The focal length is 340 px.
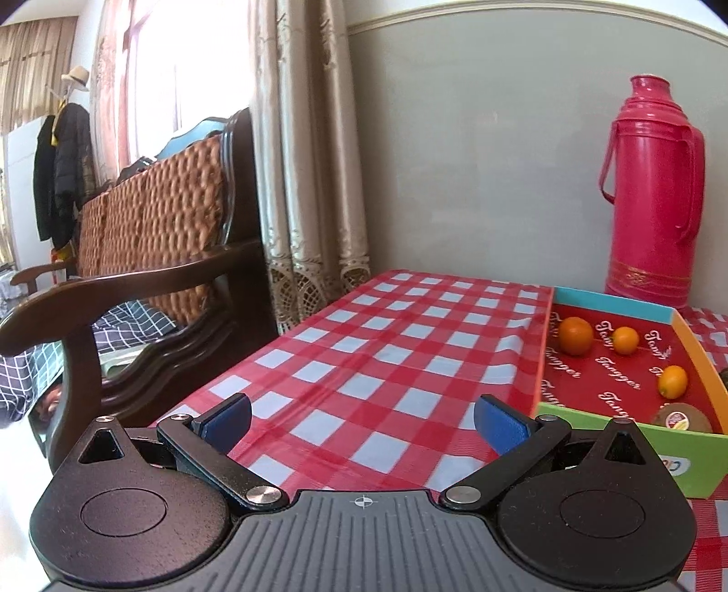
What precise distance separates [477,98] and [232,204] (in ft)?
1.759

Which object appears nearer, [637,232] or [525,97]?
[637,232]

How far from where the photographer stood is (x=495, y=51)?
433 mm

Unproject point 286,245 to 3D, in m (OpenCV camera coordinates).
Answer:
(-0.144, -0.129, 0.616)

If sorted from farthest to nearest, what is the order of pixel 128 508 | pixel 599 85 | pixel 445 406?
pixel 599 85 → pixel 445 406 → pixel 128 508

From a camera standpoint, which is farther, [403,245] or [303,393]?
[403,245]

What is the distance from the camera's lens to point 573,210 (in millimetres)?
476

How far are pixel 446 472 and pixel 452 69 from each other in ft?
2.059

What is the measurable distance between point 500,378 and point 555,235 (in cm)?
35.9

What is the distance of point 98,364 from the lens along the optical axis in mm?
433

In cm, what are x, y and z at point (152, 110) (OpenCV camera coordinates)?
(-94.6, -91.5, 110.3)

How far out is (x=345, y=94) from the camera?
0.537 metres

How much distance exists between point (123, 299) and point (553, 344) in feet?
1.975

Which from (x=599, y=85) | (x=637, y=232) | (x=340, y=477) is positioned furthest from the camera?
(x=599, y=85)

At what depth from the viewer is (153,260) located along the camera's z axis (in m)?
0.839

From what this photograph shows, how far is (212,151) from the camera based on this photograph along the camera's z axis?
26.30 inches

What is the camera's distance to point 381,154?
2.036 feet

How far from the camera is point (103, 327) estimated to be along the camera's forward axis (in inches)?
27.49

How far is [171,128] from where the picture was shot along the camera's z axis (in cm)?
105.6

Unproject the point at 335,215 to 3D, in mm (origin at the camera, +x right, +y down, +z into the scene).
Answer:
(-55, -190, 633)

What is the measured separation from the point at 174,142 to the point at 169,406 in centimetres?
78.9

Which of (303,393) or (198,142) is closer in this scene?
(303,393)

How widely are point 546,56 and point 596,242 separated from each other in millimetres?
337
